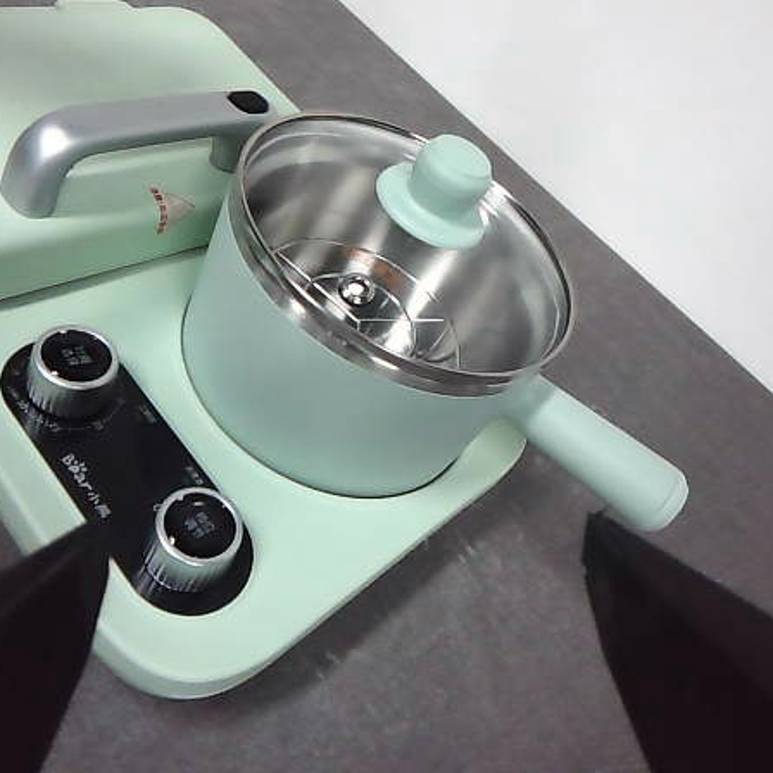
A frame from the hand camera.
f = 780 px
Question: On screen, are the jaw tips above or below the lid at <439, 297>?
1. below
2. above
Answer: 1

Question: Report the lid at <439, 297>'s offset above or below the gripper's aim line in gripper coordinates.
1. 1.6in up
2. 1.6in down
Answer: 2

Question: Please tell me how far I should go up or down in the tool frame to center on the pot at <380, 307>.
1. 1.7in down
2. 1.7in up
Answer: 1

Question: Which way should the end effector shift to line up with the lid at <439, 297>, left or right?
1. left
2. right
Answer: 2

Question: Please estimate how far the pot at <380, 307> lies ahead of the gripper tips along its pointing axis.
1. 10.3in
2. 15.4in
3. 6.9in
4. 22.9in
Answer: 1

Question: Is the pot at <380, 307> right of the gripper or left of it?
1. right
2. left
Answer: 1

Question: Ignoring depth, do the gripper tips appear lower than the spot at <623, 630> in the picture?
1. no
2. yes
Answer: 1

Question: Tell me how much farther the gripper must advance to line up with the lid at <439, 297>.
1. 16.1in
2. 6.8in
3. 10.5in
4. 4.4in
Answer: 3

